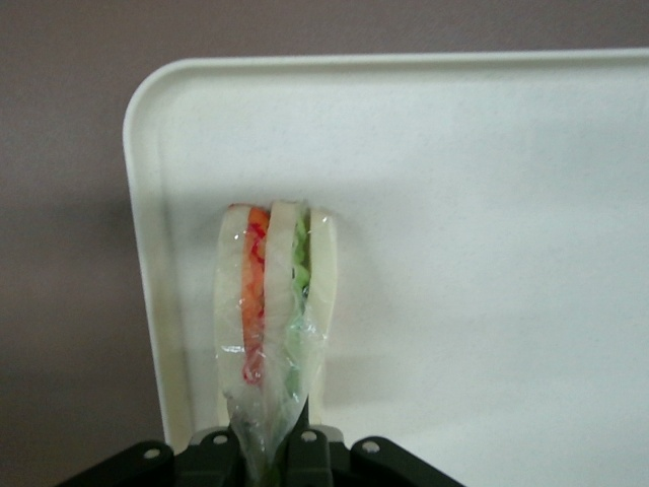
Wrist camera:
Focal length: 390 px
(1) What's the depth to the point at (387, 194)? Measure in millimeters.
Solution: I'd say 193 millimeters.
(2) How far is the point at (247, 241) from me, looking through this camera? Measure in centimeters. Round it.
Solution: Its depth is about 16 centimeters.
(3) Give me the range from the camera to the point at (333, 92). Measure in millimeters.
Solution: The camera is 182 millimeters from the point at (333, 92).
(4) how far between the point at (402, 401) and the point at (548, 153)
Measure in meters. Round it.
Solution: Around 0.15 meters.
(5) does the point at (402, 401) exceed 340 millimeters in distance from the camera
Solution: no
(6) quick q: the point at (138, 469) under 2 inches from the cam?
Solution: no
